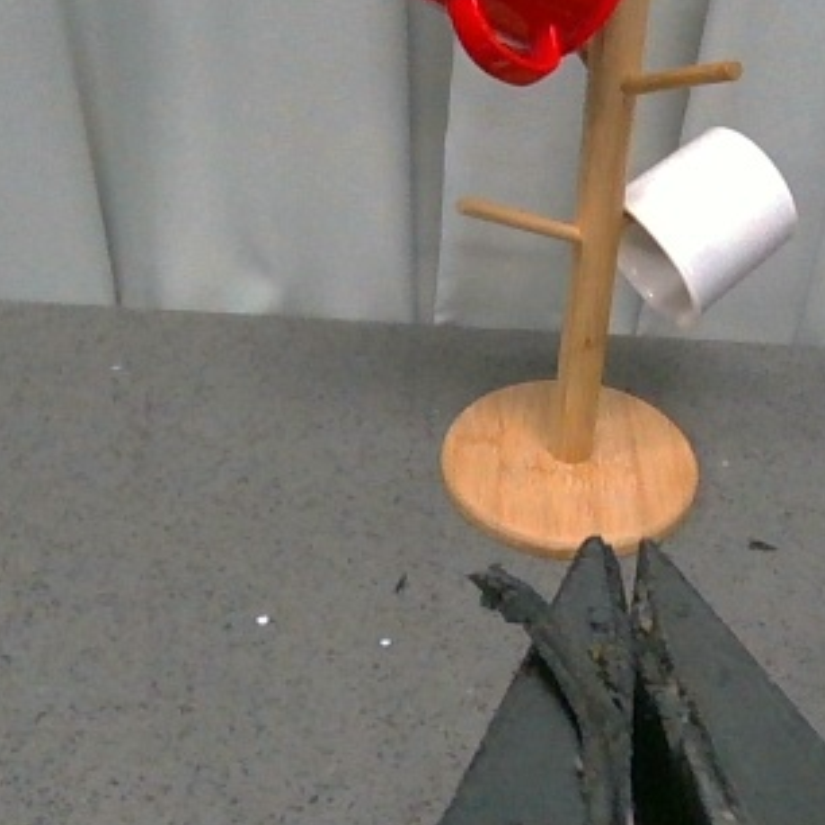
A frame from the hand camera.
Prompt: Vertical direction only, in the image: which way is the white mug from the wooden mug tree, up or down?
Response: up

Prompt: To place the white mug at the wooden mug tree, which direction across the image would it travel, left or right?
Response: left

Prompt: Is the white mug narrow enough for the robot's fingers, which open to 3 centimeters?
Response: nope

